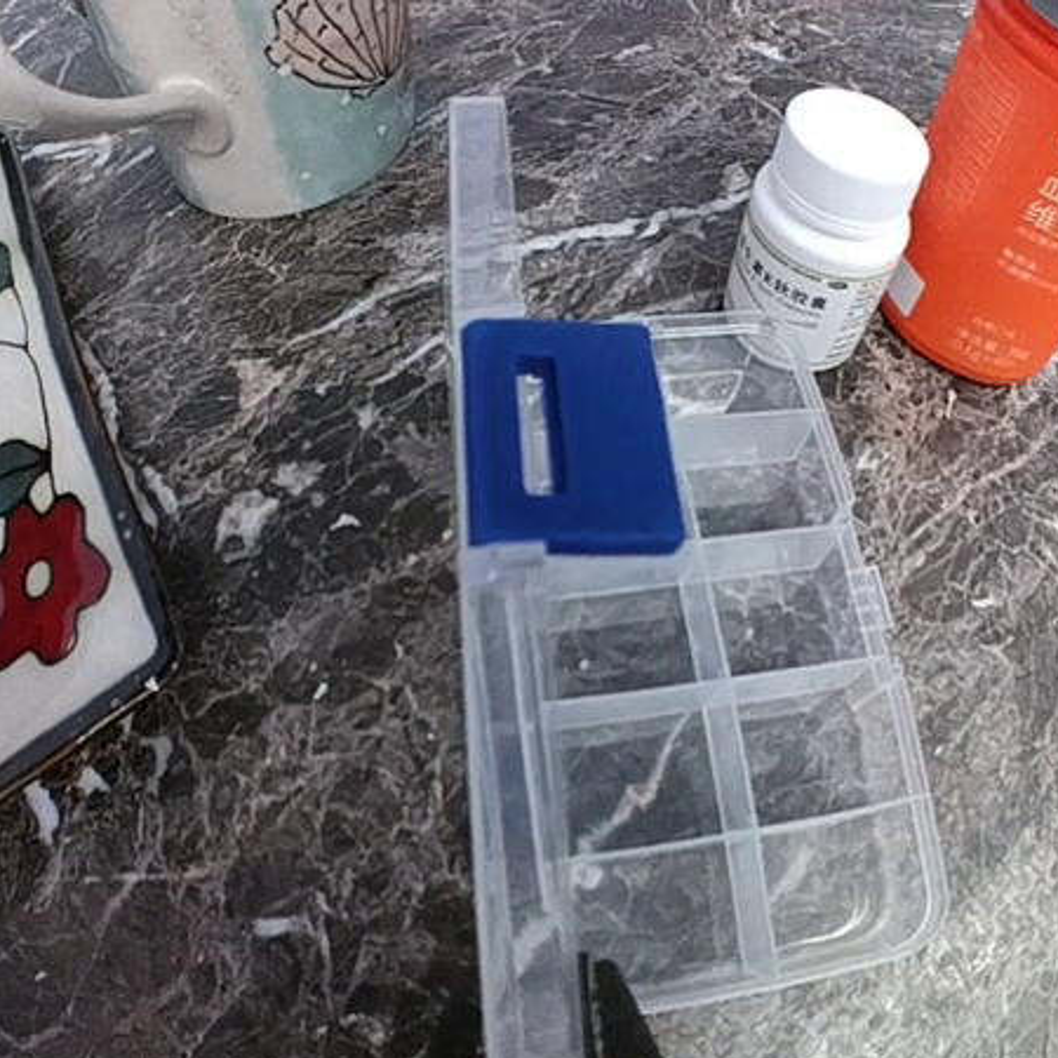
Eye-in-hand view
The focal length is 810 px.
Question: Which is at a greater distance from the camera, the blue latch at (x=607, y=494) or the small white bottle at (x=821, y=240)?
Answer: The small white bottle

